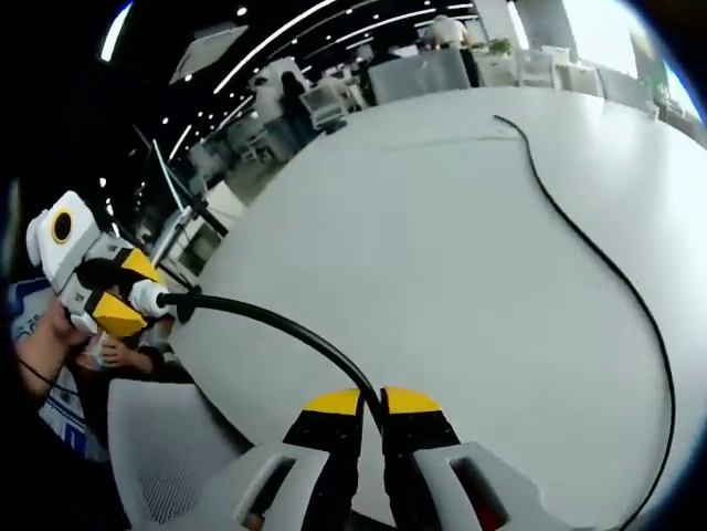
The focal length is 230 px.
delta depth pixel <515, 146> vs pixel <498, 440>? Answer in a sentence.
From the camera, pixel <515, 146> is more distant than pixel <498, 440> by 0.194 metres.
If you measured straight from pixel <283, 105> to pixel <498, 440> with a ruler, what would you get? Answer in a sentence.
The distance from pixel <283, 105> to pixel <498, 440> is 3.783 metres.
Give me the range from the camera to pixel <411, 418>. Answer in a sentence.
The z-distance from the camera to pixel <411, 418> is 0.072 metres.
